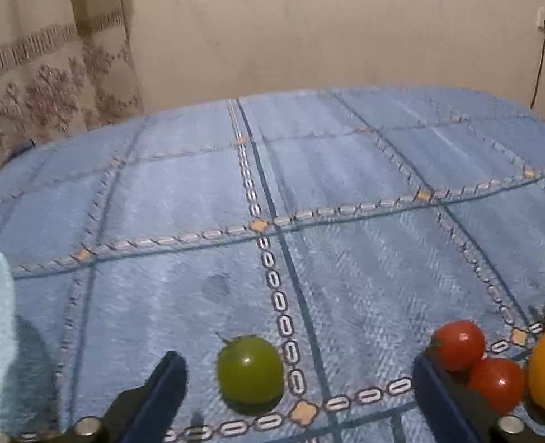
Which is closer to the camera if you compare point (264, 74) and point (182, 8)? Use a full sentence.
Between point (264, 74) and point (182, 8), the one that comes first in depth is point (182, 8).
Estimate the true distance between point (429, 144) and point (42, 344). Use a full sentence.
Point (42, 344) lies at a distance from point (429, 144) of about 36.1 cm.
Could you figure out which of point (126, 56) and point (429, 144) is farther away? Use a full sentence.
Of the two, point (126, 56) and point (429, 144), the farther is point (126, 56).
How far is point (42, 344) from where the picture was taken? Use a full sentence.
Relative to the camera, point (42, 344) sits at a depth of 16.2 cm.
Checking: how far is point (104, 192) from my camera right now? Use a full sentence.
From the viewpoint of this photo, point (104, 192) is 27.6 cm away.
